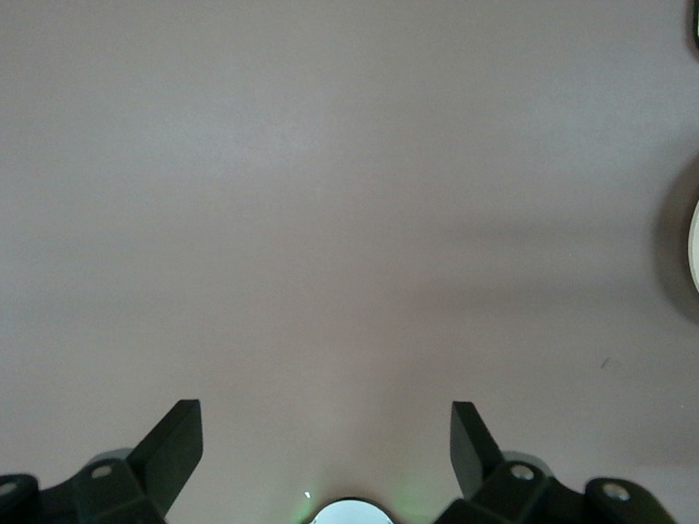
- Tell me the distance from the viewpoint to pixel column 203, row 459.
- approx. 0.710 metres
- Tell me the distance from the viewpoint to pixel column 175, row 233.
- approx. 0.630 metres
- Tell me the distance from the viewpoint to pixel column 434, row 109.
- approx. 0.570 metres
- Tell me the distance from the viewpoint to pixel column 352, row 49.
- approx. 0.560 metres
